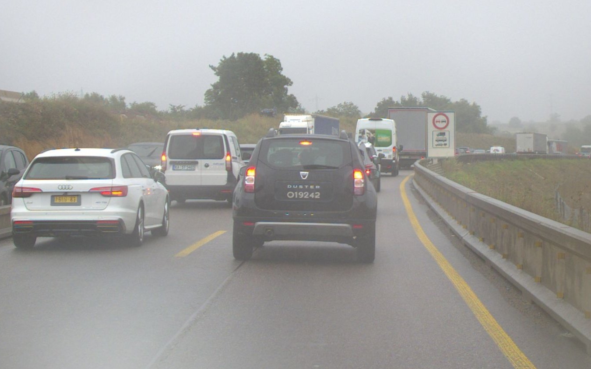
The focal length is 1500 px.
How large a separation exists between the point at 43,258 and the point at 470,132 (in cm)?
4510

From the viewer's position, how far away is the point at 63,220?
66.4 feet

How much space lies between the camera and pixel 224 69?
59.6 feet

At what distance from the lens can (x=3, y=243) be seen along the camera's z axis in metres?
20.2

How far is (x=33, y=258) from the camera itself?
20.2m

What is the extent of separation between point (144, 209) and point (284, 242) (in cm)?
315

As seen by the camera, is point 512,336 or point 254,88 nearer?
point 512,336

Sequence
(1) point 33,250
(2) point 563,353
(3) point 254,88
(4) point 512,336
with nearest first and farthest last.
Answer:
1. (2) point 563,353
2. (4) point 512,336
3. (3) point 254,88
4. (1) point 33,250

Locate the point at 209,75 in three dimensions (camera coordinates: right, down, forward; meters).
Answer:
(-1.03, -1.31, 18.15)

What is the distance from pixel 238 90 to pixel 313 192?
1518 mm

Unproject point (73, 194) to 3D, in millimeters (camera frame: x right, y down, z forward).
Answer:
(-2991, 138, 20255)

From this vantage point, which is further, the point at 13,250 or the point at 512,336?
the point at 13,250

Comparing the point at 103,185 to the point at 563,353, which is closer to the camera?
the point at 563,353

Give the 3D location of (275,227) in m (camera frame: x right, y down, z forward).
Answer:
(-0.25, 0.52, 18.15)

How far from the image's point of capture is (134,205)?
20.4 m

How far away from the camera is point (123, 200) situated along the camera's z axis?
66.7 ft

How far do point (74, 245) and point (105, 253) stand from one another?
43 centimetres

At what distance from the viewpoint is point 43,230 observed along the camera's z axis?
799 inches

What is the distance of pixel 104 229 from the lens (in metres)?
20.2

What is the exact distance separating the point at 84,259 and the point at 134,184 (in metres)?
1.20

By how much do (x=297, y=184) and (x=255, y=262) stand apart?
1.09m

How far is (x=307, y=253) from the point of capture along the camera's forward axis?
18.1 meters

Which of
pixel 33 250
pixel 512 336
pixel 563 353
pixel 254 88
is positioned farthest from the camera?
pixel 33 250
